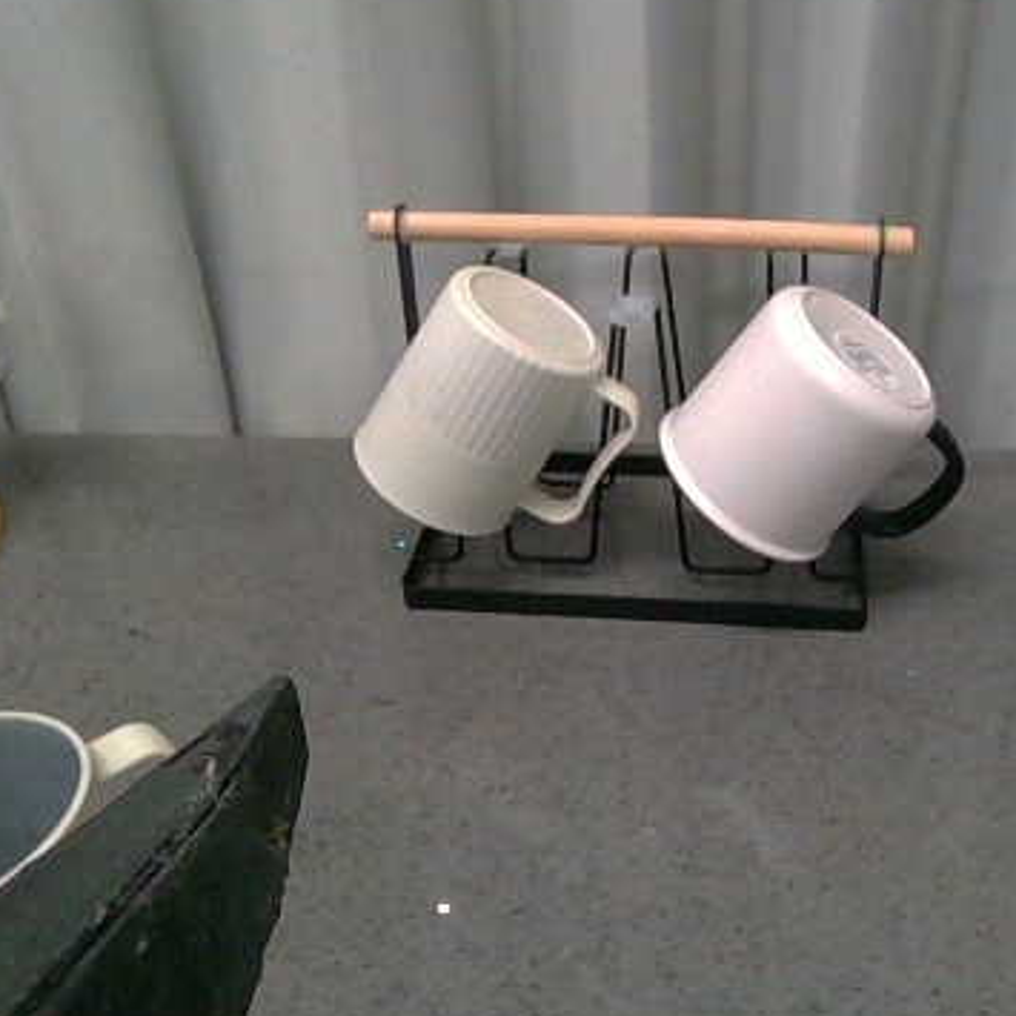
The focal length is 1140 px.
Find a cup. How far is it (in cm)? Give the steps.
Pixel: (499, 367)
Edges: (437, 527), (571, 310)
Size in pixels = √((571 - 437)² + (527 - 310)²) = 255 px
Actual size ≈ 11.3 cm
Distance from the camera = focal length · actual size / size in pixels = 1140 · 11.3 / 255 = 50.5 cm
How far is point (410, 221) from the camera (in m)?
0.519
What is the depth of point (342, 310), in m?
0.656
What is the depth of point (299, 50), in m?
0.578
